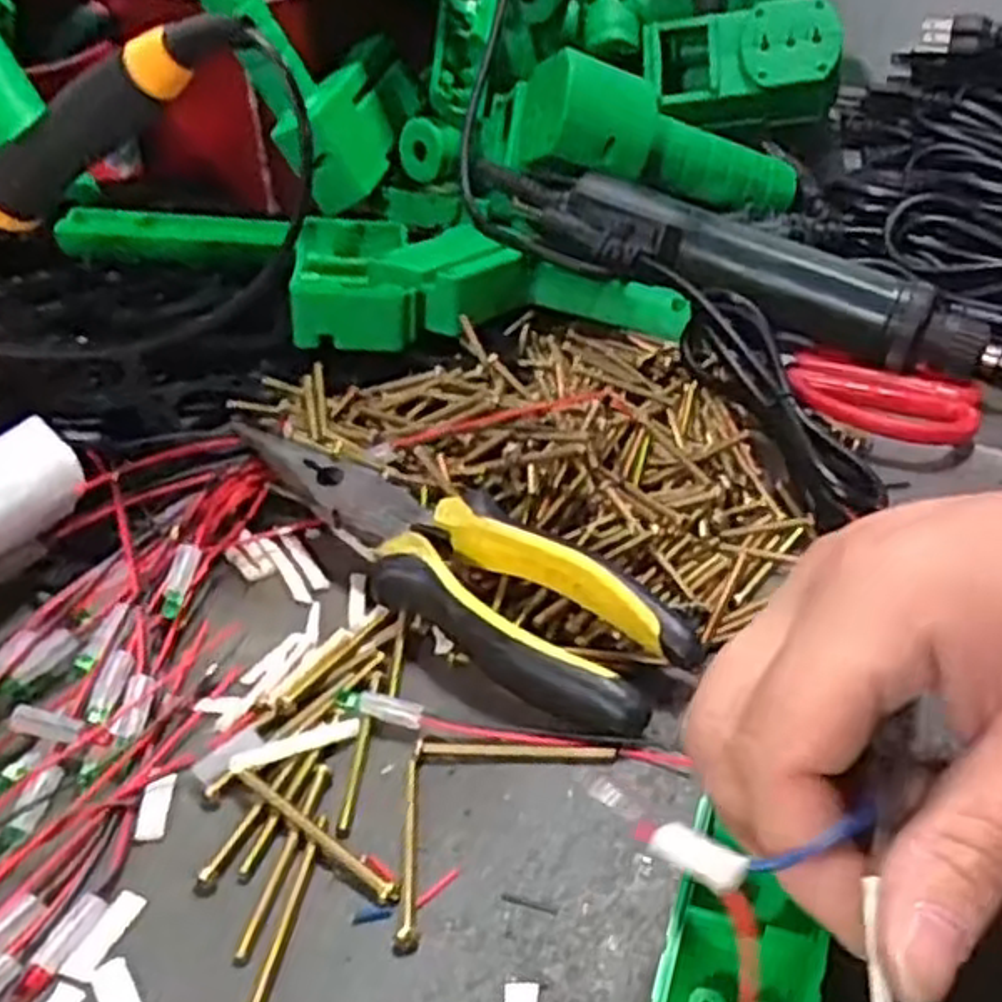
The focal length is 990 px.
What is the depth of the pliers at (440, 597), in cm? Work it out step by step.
Edges: (242, 431), (683, 709)
Real span parallel to the image plane: about 17.0 cm
Span in the image = sqrt((683 - 242)^2 + (709 - 431)^2) = 521 px
Depth = focal length * real span / span in the image = 990 * 17.0 / 521 = 32.3 cm
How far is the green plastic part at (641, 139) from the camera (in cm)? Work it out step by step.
Edges: (513, 110), (796, 171)
Real span parallel to the image plane: about 15.3 cm
Span in the image = sqrt((796 - 513)^2 + (171 - 110)^2) = 289 px
Depth = focal length * real span / span in the image = 990 * 15.3 / 289 = 52.4 cm
